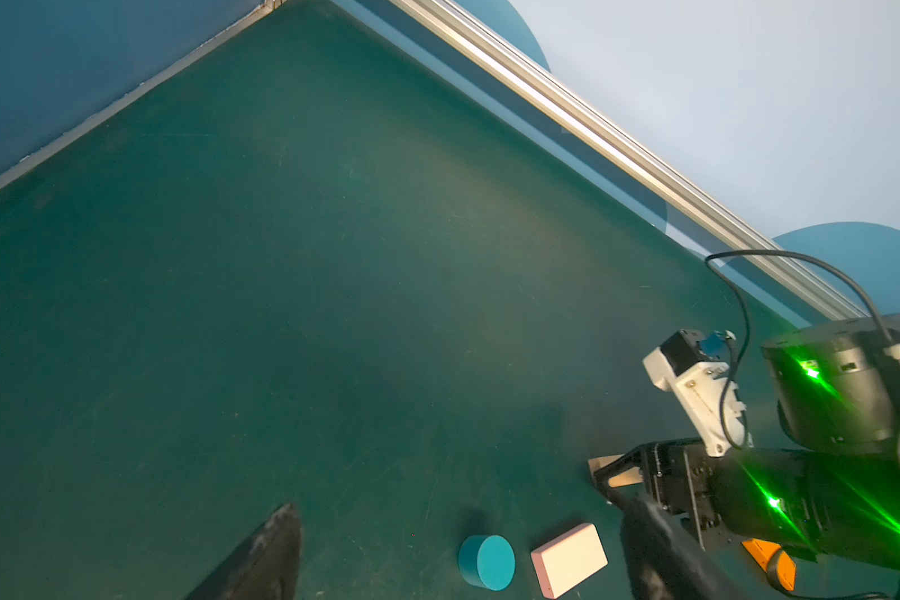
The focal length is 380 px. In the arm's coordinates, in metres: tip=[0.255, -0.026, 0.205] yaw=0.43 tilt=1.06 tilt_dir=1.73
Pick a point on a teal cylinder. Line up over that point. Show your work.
Teal cylinder: at (485, 556)
Going straight down, the gripper lands at: (329, 522)
Error right in the picture ~ 0.100 m
Error up in the picture ~ -0.019 m
Picture right, in the arm's axes = (cos(yaw), sin(yaw)) = (cos(0.43), sin(0.43)) = (0.909, 0.417)
Picture up, in the arm's axes = (-sin(yaw), cos(yaw)) = (-0.417, 0.909)
Move = error right * picture right + error up * picture up = 0.100 * (0.909, 0.417) + (-0.019) * (-0.417, 0.909) = (0.099, 0.024) m
Target = tip + move = (0.255, -0.026) + (0.099, 0.024) = (0.354, -0.002) m
Length of the move = sqrt(0.099**2 + 0.024**2) = 0.102 m
Lined up before moving (within 0.02 m)? 0.102 >= 0.02, so no
